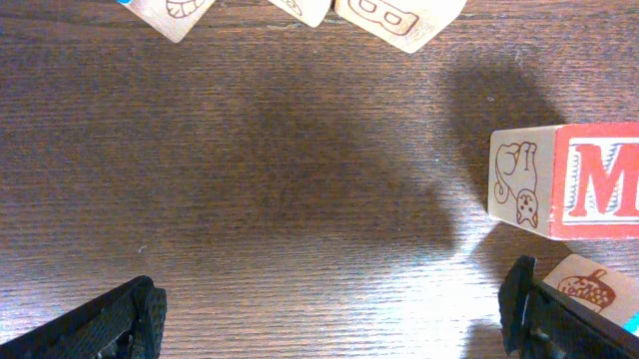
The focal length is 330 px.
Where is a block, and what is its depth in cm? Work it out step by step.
Pixel: (564, 168)
Opposite edges: (563, 126), (563, 239)
Size in pixels = 239 - 126 = 113 px
Real size ≈ 3.0 cm
Depth = focal length * real size / size in pixels = 330 * 3.0 / 113 = 8.8 cm
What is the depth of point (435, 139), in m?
0.11
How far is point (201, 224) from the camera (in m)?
0.11
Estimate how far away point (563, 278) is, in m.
0.11
